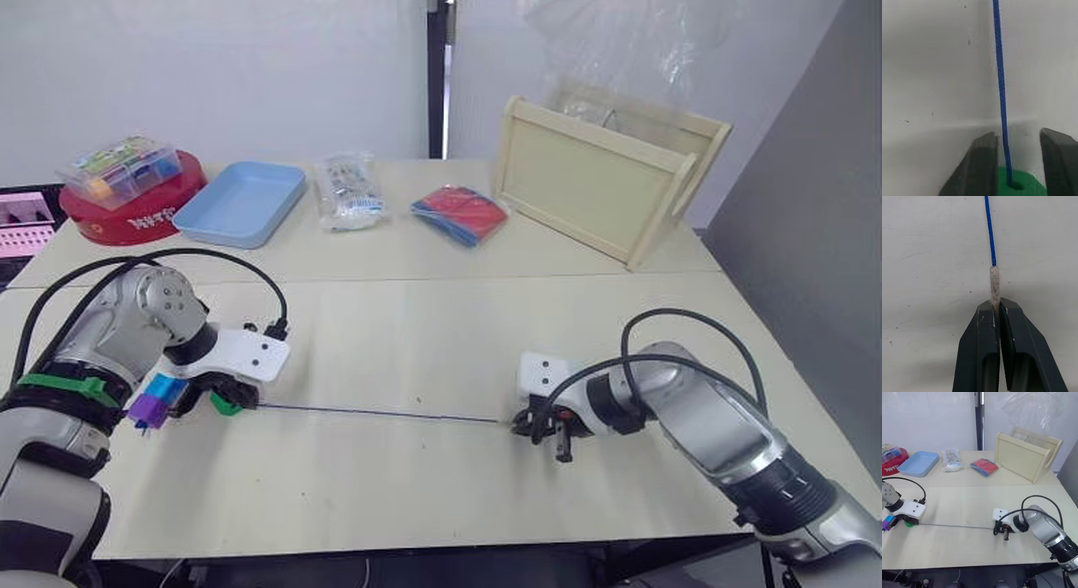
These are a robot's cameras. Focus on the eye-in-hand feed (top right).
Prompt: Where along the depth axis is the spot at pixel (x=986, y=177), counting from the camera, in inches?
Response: ~2.6 in

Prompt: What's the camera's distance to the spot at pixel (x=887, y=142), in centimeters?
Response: ~11.9 cm

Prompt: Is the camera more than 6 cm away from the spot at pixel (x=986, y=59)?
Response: yes

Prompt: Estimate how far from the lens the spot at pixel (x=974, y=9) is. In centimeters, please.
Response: ~10.0 cm

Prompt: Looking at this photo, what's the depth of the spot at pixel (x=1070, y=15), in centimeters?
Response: ~9.6 cm

